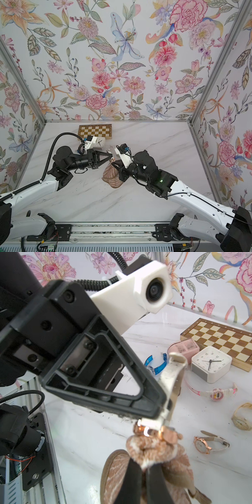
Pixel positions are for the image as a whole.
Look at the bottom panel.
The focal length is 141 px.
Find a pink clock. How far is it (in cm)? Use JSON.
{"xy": [184, 348], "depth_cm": 44.0}
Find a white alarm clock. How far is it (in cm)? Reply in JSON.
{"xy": [210, 363], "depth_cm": 40.5}
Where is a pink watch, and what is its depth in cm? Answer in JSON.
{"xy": [215, 394], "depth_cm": 35.6}
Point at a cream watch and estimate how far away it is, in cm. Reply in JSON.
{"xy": [249, 416], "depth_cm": 32.5}
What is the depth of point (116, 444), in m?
0.36
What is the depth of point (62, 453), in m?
0.38
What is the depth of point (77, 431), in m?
0.41
